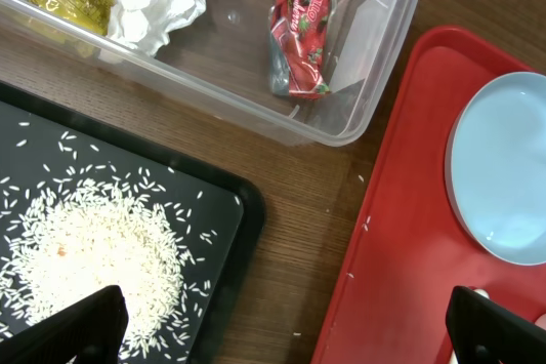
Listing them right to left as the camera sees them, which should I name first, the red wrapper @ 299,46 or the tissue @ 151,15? The red wrapper.
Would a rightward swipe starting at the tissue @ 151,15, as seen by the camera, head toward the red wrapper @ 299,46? Yes.
